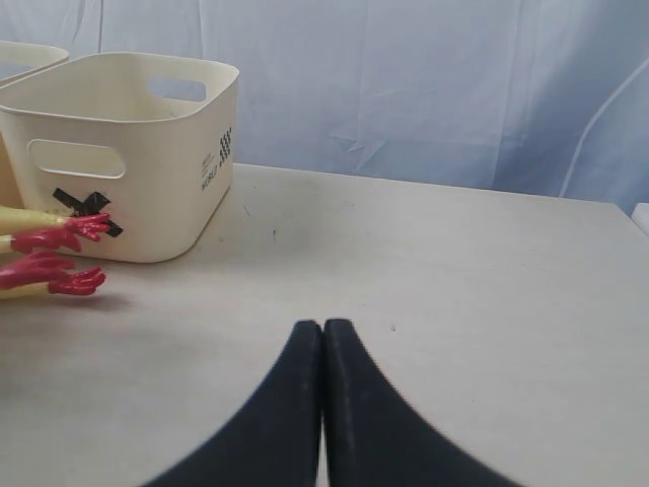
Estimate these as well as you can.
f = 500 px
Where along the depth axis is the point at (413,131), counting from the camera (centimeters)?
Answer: 78.6 centimeters
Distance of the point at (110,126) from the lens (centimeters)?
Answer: 39.9 centimeters
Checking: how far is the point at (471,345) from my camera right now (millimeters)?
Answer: 411 millimeters
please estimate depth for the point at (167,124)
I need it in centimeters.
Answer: 41.1 centimeters
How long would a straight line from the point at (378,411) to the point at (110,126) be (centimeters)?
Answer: 38.2 centimeters
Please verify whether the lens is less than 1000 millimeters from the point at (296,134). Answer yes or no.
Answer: yes
